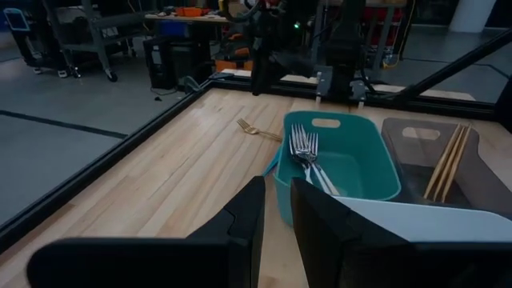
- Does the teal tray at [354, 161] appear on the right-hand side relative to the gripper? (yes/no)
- yes
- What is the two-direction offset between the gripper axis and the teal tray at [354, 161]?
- 159 mm right; 123 mm down
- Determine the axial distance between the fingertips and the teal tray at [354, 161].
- 321 mm
